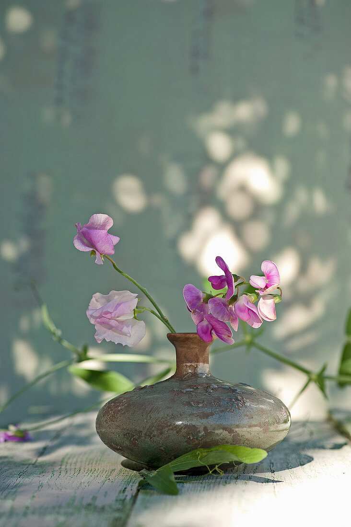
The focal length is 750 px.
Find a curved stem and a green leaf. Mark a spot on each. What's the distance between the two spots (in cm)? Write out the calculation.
Curved stem: pixel (145, 293), depth ≈ 44.9 cm
Green leaf: pixel (200, 460), depth ≈ 42.7 cm
Offset in the image plane ≈ 10.0 cm
Depth offset = 44.9 - 42.7 = 2.2 cm
Straight-line distance = sqrt(offset in the image plane^2 + depth offset^2) = sqrt(10.0^2 + 2.2^2) = 10.2 cm
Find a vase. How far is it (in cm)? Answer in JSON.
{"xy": [189, 412], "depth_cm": 44.1}
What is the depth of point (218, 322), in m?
0.44
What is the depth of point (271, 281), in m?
0.45
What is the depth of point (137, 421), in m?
0.45
